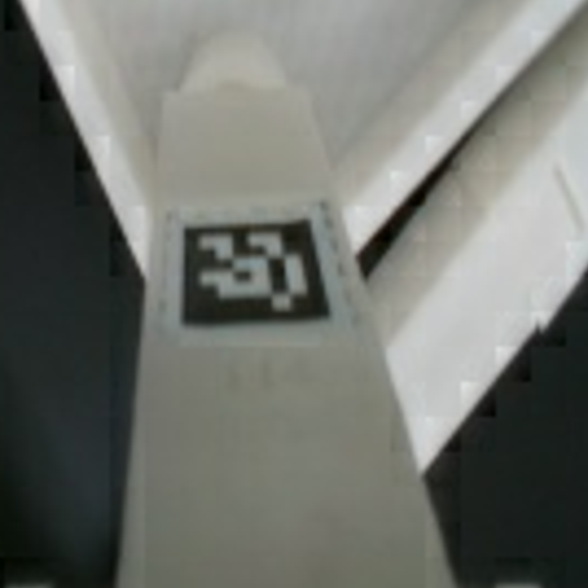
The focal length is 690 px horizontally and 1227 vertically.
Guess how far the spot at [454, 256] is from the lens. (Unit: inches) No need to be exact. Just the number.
7

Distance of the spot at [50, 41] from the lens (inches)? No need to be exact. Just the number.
6

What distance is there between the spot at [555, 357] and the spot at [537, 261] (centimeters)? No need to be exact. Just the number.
5

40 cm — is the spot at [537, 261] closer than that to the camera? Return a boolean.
true

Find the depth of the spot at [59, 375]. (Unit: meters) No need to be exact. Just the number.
0.20

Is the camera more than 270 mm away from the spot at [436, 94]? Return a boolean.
false

